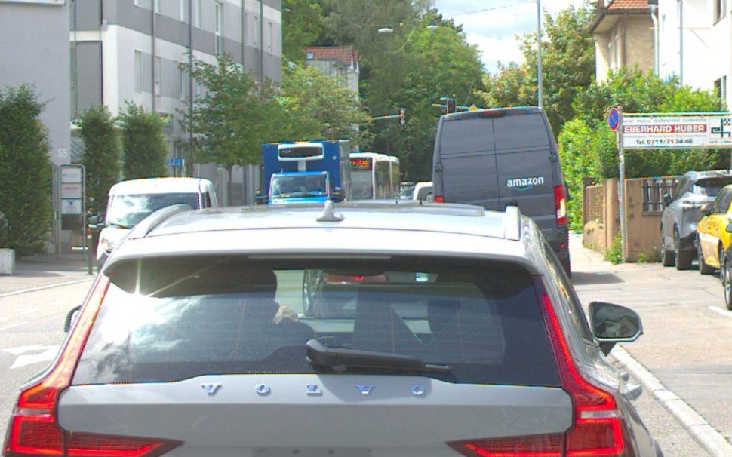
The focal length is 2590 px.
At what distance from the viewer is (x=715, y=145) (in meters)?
53.3

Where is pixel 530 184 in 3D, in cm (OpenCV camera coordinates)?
(250, -67, 3925)

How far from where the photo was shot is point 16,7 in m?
61.9

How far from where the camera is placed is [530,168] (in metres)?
39.3

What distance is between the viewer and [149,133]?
73439 millimetres

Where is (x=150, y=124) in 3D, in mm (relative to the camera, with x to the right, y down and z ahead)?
(-6101, -2917, 73553)

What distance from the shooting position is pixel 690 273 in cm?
4072

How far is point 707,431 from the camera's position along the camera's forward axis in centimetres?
1652

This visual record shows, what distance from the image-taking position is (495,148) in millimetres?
39355

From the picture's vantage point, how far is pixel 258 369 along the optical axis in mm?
6669

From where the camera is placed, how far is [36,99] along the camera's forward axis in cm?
5914
